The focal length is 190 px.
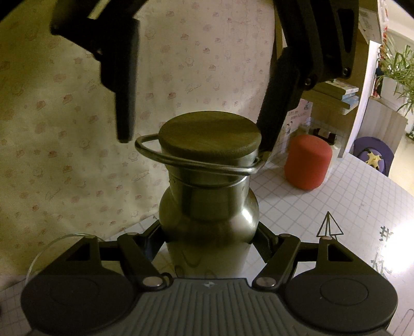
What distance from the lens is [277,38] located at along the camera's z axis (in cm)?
24.0

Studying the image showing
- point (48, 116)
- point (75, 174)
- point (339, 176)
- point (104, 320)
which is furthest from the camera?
point (339, 176)

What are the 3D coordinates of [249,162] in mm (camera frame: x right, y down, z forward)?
(18, -7, 86)

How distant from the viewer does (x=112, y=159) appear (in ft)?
0.639

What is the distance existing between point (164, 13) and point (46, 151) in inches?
6.88

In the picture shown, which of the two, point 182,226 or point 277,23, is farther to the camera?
point 277,23

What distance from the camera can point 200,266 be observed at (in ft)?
0.384

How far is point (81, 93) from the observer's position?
134 mm

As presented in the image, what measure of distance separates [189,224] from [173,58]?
171mm

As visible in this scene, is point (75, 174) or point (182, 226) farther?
point (75, 174)

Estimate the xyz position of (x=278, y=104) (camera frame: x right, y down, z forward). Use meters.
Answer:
(0.035, -0.036, 0.088)

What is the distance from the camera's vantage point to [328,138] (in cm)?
35.9

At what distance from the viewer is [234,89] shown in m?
0.258

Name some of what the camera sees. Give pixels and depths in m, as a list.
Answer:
- steel bottle (207, 233): 0.101 m
- red cylinder (308, 160): 0.284 m

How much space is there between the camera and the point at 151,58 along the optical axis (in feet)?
0.527

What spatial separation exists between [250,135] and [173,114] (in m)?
0.150

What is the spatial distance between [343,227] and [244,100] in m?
0.261

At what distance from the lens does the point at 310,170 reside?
0.952 feet
